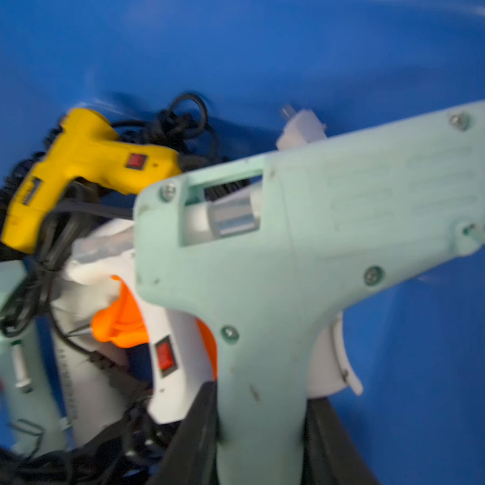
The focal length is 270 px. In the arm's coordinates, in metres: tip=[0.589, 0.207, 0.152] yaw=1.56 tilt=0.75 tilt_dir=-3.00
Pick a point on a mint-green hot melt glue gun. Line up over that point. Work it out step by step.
Mint-green hot melt glue gun: pixel (331, 235)
Spot straight below the gripper: (263, 401)
Error right in the picture: about 0.022 m
Error up in the picture: about 0.045 m
Picture right, in the arm's axes = (cos(yaw), sin(yaw)) = (cos(1.56), sin(1.56)) = (0.011, 1.000)
Picture up, in the arm's axes = (-sin(yaw), cos(yaw)) = (-1.000, 0.011)
Move = error right * picture right + error up * picture up = 0.022 * (0.011, 1.000) + 0.045 * (-1.000, 0.011) = (-0.045, 0.022) m
Goal = tip + move = (0.589, 0.207) + (-0.045, 0.022) = (0.544, 0.229) m
Distance to move = sqrt((-0.045)^2 + 0.022^2) = 0.050 m
Lined up before the move (within 0.02 m)? 0.050 >= 0.02, so no
